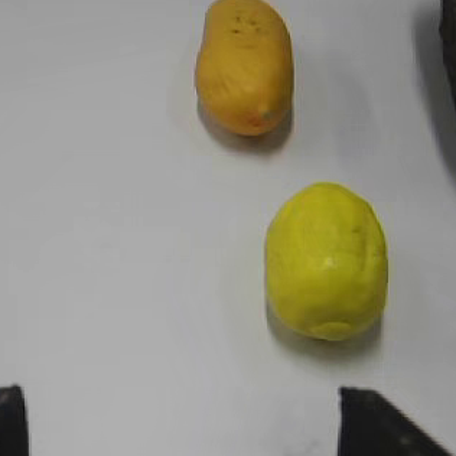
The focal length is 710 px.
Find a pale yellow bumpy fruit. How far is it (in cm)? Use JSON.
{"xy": [325, 241], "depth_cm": 31.3}
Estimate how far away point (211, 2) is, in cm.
54.3
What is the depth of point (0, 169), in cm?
44.7
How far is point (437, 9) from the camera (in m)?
0.512
